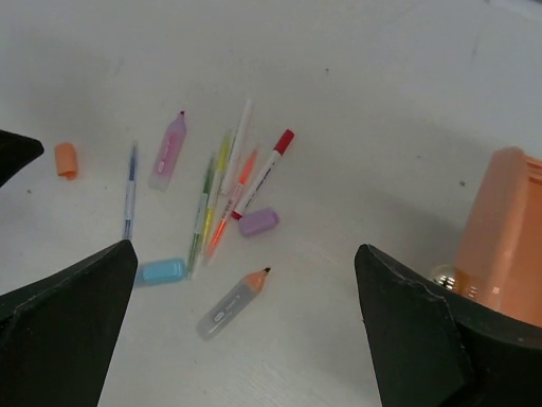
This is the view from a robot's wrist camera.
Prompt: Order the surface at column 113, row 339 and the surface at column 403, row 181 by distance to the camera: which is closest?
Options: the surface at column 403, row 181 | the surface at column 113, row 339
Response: the surface at column 113, row 339

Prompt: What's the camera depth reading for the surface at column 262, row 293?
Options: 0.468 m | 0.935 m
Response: 0.468 m

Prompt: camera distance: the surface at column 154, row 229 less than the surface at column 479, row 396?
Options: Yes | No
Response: No

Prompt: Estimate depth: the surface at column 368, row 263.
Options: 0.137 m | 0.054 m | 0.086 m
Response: 0.137 m

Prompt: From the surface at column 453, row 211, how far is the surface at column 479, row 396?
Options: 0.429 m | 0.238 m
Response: 0.429 m

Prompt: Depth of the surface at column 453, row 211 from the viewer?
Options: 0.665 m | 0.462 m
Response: 0.462 m

